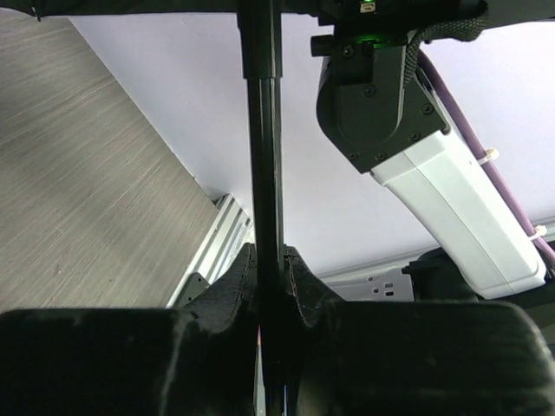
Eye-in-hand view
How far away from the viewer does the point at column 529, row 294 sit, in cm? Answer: Roughly 27.3 cm.
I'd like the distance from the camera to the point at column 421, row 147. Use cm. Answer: It's roughly 20.4 cm from the lens.
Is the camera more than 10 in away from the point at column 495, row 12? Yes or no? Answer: No.
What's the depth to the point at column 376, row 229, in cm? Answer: Roughly 70.8 cm.
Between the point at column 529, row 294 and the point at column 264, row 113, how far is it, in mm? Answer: It comes to 295 mm.
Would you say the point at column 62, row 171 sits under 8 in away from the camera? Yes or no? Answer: No.
